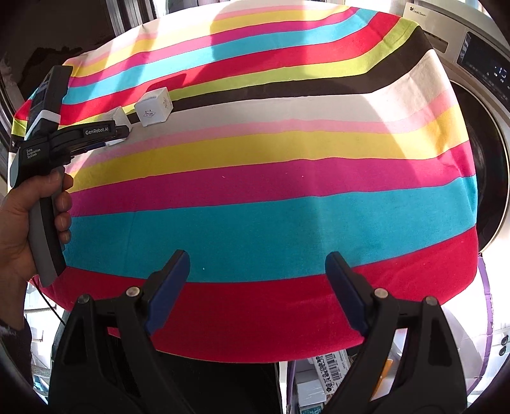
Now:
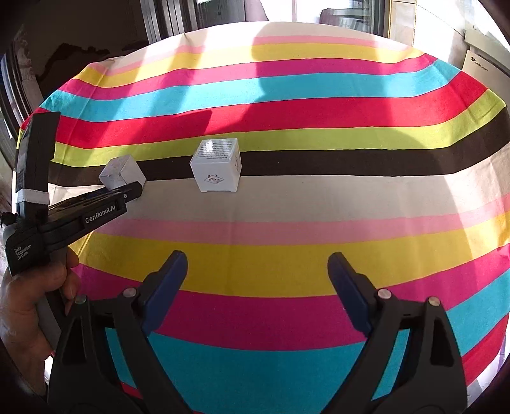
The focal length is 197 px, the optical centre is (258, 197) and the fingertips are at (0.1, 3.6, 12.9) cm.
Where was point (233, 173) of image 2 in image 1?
[161, 108]
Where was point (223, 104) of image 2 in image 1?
[170, 73]
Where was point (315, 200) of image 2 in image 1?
[218, 116]
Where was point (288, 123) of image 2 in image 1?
[214, 76]
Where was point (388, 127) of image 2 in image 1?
[300, 66]
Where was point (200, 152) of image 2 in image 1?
[141, 99]
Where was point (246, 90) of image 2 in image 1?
[188, 60]
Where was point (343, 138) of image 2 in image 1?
[255, 78]
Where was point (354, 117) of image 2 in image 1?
[270, 63]
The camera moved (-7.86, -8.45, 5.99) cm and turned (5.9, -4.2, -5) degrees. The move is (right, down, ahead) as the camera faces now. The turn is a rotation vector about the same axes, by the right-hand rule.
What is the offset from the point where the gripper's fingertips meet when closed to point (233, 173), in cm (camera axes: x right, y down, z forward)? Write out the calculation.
Match in image 1: (161, 108)
Lens distortion: too large to triangulate
Depth by eye: about 17.2 cm
Right of the camera = (x - centre x) * depth / focal length = (233 - 258) * 17.2 / 197 = -2.2 cm
Down from the camera = (y - centre y) * depth / focal length = (173 - 197) * 17.2 / 197 = -2.1 cm
Offset = (right, down, depth) - fingertips = (-2.2, -2.1, 17.2) - (0.1, 3.6, 12.9) = (-2.3, -5.7, 4.3) cm
Is that point where the fingertips would close? no
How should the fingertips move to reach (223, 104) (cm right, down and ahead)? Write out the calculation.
Match in image 1: (170, 73)
Lens distortion: too large to triangulate
Depth by eye: about 28.7 cm
Right of the camera: about -5.6 cm
Down from the camera: about -15.0 cm
Offset = (right, down, depth) - fingertips = (-5.6, -15.0, 28.7) - (0.1, 3.6, 12.9) = (-5.7, -18.6, 15.8) cm
Is that point where the fingertips would close? no
